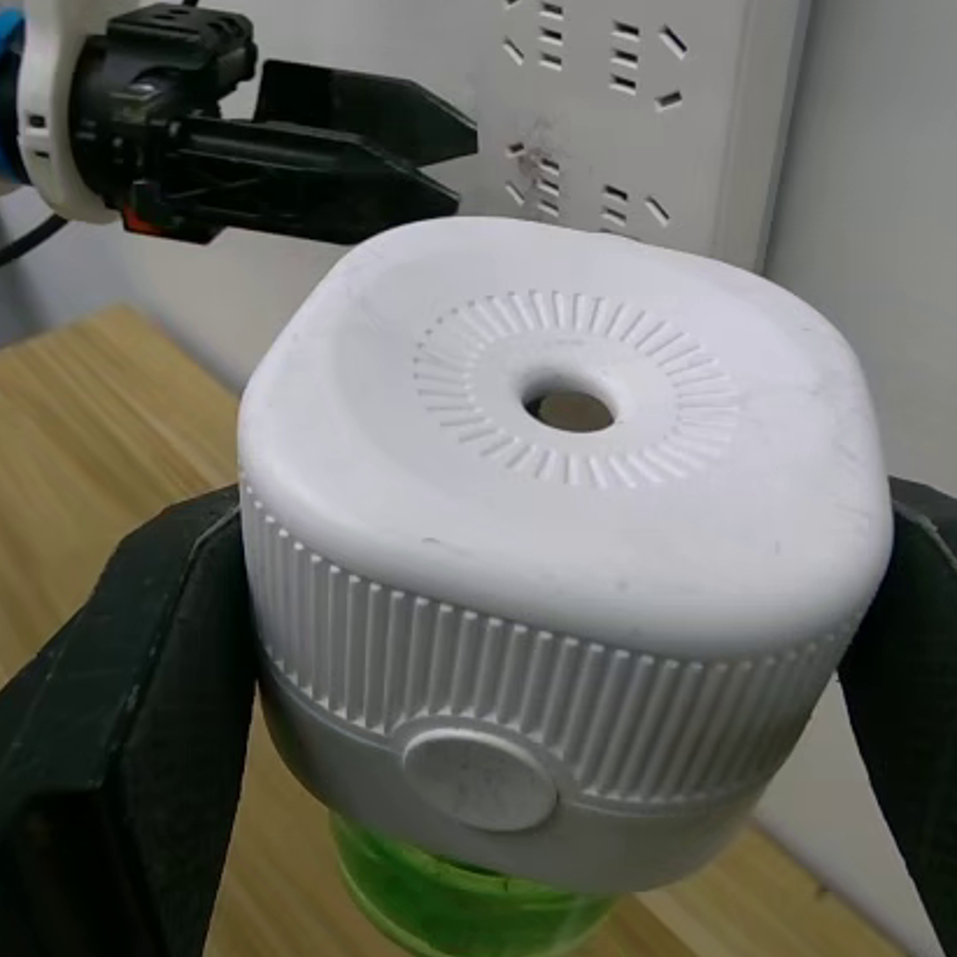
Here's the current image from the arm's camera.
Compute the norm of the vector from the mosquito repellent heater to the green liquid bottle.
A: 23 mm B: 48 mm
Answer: B
